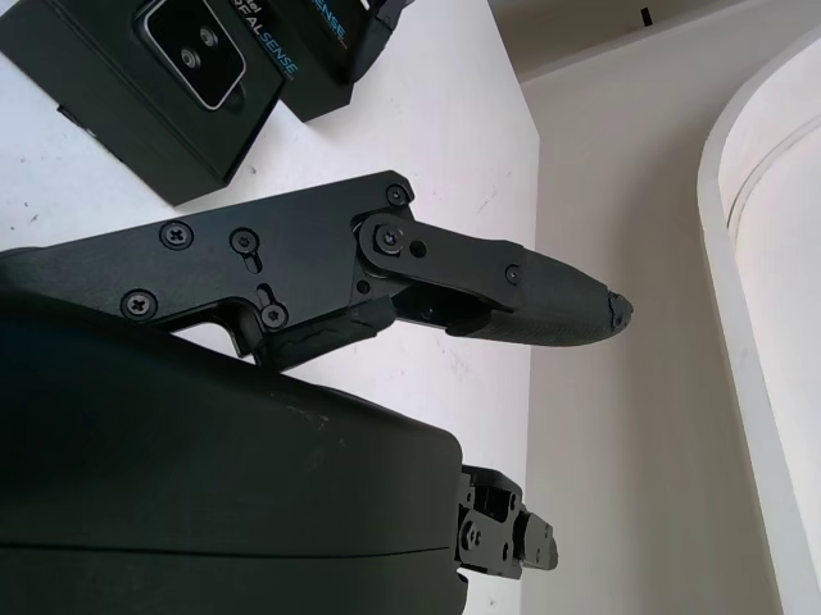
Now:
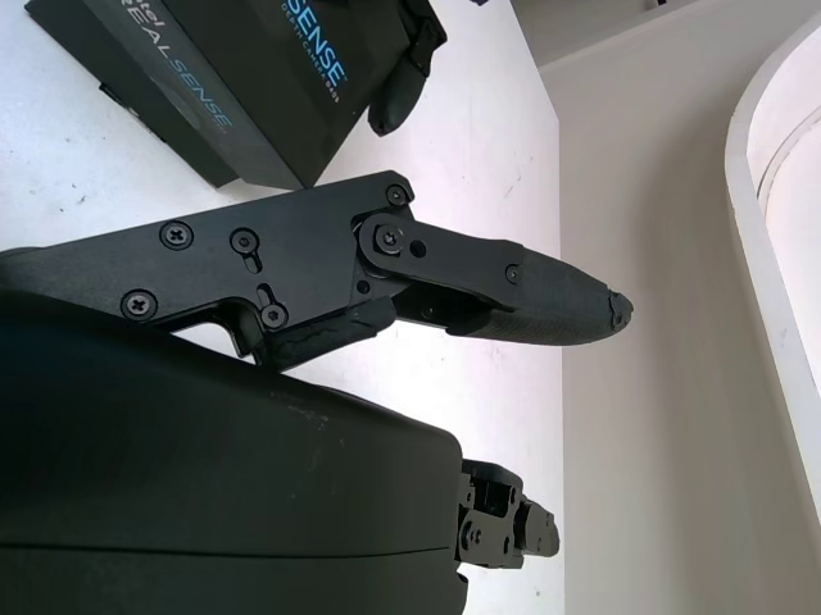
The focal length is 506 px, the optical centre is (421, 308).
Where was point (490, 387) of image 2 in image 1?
[454, 399]
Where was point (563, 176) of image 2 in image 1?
[544, 190]
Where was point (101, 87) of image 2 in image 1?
[59, 109]
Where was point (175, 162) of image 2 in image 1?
[132, 180]
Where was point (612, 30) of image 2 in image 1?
[598, 48]
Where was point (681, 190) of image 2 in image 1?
[656, 209]
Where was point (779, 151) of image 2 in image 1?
[752, 175]
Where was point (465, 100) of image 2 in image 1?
[441, 117]
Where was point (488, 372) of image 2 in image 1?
[451, 384]
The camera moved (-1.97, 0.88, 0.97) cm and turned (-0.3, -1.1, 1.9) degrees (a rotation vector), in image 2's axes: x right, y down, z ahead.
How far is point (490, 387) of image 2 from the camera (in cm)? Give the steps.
Same point in image 1: (454, 399)
Lens distortion: small
With the camera's turn undone = (454, 399) rotated by (0.3, 1.1, -1.9) degrees = (467, 395)
Parallax in x = 467 - 490 = -23 px
Pixels from centre = 467 - 421 = 46 px
Depth = (focal length * move right - pixels from centre * move ahead) / parallax = (506 * (-1.97) - 46 * 0.97) / (-23) = (-996.82 - 44.62) / (-23) = -1041.44 / (-23) = 45.3 cm
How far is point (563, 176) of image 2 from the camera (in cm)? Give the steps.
Same point in image 1: (544, 190)
Lens distortion: small
With the camera's turn undone = (544, 190) rotated by (0.3, 1.1, -1.9) degrees = (550, 182)
Parallax in x = 550 - 563 = -13 px
Pixels from centre = 550 - 421 = 129 px
Depth = (focal length * move right - pixels from centre * move ahead) / parallax = (506 * (-1.97) - 129 * 0.97) / (-13) = (-996.82 - 125.13) / (-13) = -1121.95 / (-13) = 86.3 cm
